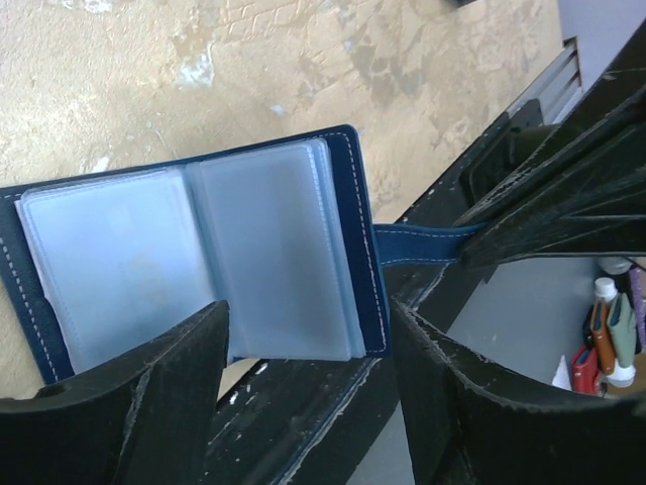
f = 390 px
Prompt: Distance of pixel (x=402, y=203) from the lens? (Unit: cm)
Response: Pixel (x=402, y=203) sits about 29.7 centimetres away.

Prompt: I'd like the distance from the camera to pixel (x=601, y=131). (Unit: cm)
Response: Pixel (x=601, y=131) sits about 12.3 centimetres away.

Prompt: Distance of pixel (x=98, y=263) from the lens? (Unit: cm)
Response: I'd say 14.8 centimetres.

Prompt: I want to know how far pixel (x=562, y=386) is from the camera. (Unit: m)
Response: Approximately 0.570 metres.

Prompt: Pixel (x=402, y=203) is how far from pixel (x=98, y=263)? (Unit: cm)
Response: Estimated: 21.0 centimetres.

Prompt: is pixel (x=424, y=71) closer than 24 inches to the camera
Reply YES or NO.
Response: YES

